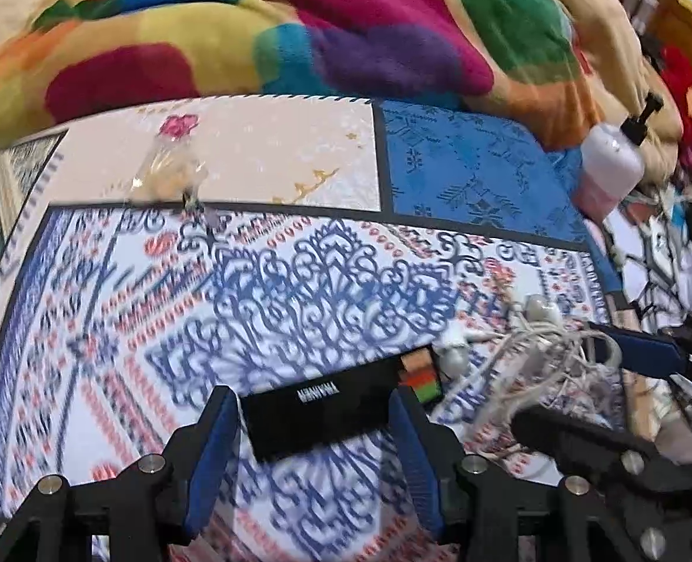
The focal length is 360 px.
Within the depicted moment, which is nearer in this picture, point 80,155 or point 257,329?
point 257,329

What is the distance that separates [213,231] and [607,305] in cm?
21.9

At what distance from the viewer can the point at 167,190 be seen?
16.8 cm

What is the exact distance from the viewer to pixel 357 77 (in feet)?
0.84

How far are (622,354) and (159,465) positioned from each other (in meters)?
0.18

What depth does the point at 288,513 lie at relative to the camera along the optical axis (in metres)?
0.11

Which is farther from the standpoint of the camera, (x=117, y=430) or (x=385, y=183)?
(x=385, y=183)

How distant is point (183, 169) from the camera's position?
176mm

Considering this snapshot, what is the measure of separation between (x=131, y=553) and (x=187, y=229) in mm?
143

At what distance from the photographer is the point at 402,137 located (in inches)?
8.24

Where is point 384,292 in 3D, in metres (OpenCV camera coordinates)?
(0.017, 0.005, 0.156)

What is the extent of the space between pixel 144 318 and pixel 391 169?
0.485 feet

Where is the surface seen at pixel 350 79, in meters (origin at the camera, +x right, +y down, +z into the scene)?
(0.006, -0.161, 0.257)

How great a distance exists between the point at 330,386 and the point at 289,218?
82 mm

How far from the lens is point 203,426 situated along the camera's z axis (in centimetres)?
8.9

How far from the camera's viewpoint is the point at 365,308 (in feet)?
0.49

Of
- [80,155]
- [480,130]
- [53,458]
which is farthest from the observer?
[480,130]

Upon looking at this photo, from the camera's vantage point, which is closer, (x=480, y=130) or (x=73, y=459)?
(x=73, y=459)

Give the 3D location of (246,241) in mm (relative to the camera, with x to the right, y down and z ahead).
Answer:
(-45, -18, 159)

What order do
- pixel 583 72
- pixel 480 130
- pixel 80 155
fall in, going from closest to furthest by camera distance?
pixel 80 155
pixel 480 130
pixel 583 72

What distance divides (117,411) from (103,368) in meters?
0.02

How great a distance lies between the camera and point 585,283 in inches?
6.94

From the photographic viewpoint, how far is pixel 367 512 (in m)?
0.11
